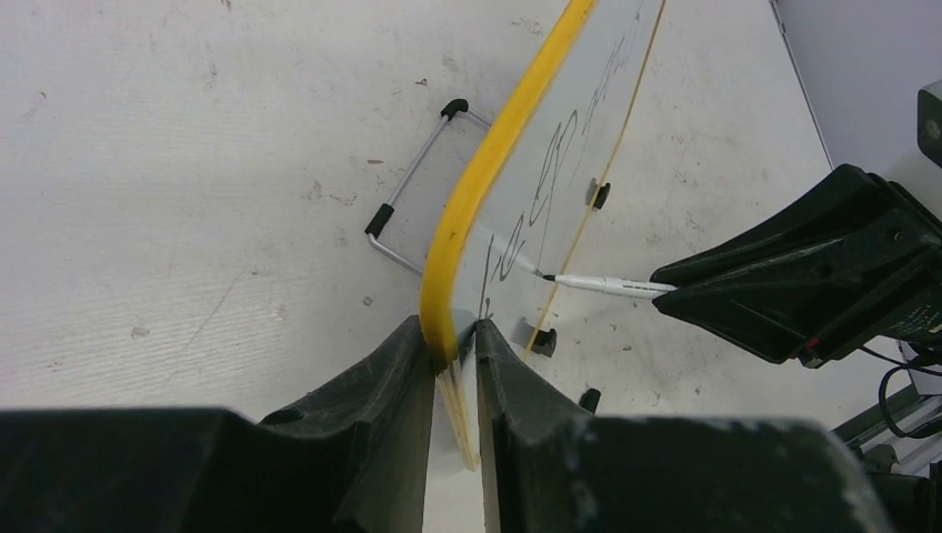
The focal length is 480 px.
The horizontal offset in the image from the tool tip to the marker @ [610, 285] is 3 in to the right.
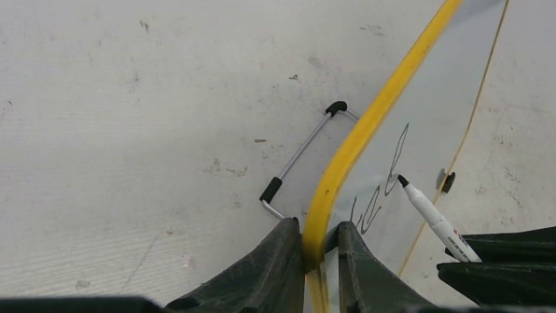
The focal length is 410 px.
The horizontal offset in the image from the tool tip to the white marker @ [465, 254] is 3 in to the right.
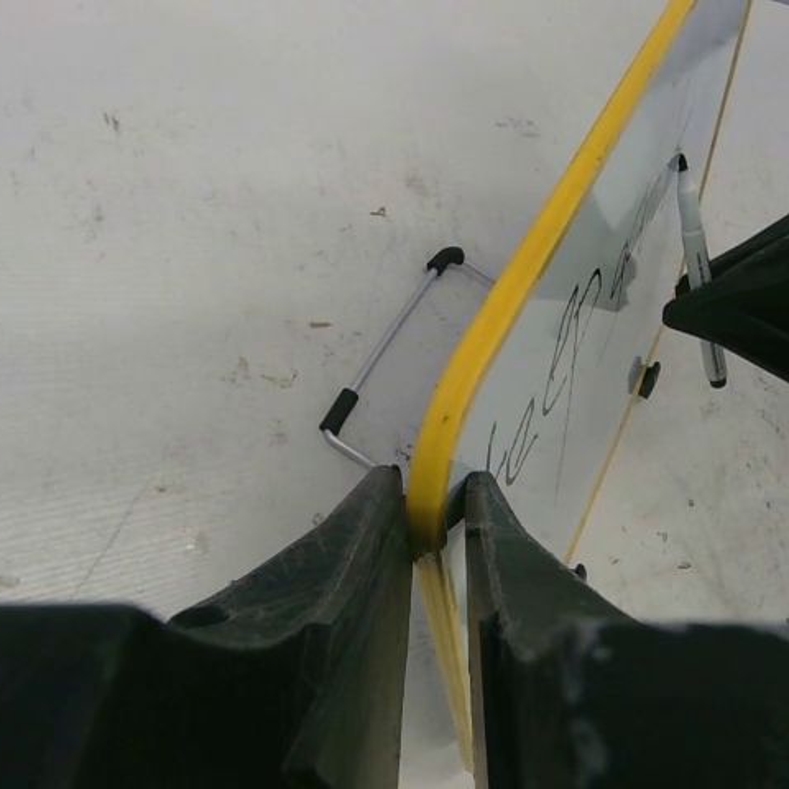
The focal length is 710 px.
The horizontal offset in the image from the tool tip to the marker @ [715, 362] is 5 in to the right.
